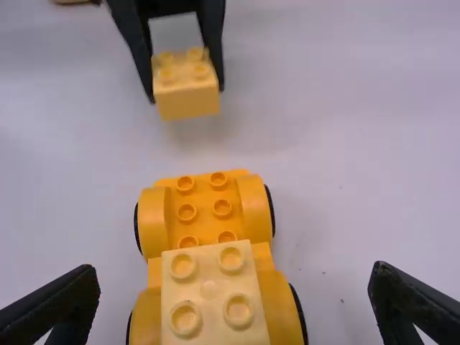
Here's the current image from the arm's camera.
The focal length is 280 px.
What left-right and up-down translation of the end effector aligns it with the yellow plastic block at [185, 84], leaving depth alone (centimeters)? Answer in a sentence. 2.4 cm to the left and 5.2 cm up should do it.
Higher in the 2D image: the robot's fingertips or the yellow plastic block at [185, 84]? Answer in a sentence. In the 2D image, the yellow plastic block at [185, 84] appears higher than the robot's fingertips.
